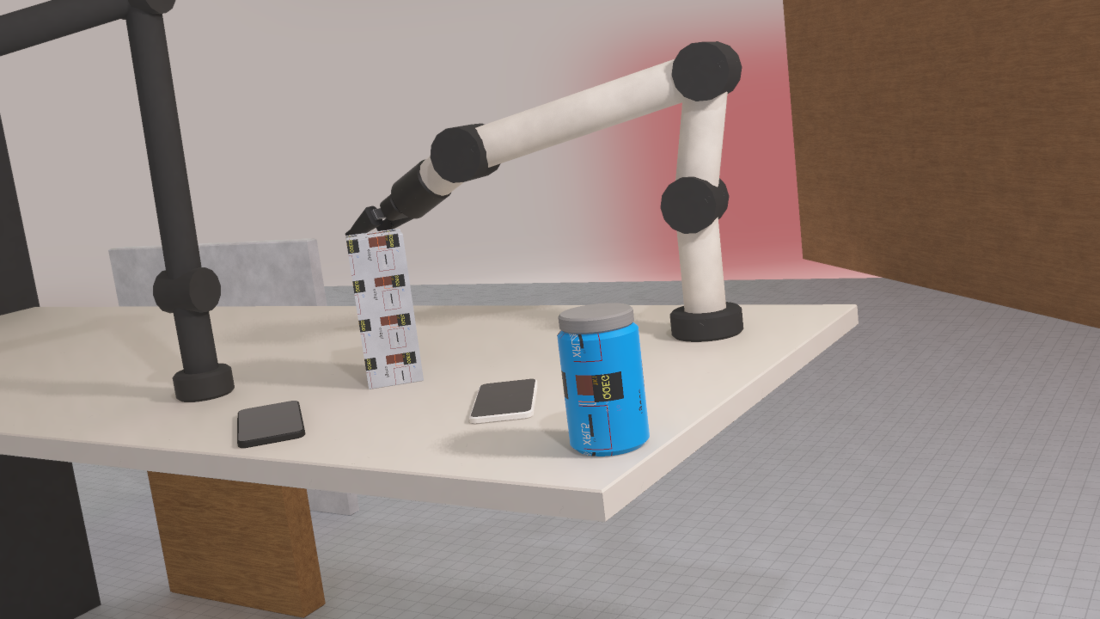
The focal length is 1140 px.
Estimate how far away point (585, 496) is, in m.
1.000
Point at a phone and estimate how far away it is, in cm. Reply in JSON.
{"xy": [504, 401], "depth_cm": 128.5}
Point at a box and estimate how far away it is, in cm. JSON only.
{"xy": [384, 308], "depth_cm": 144.0}
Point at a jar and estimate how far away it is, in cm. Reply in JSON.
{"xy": [602, 379], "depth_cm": 106.0}
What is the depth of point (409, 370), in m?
1.458
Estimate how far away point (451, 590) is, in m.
2.609
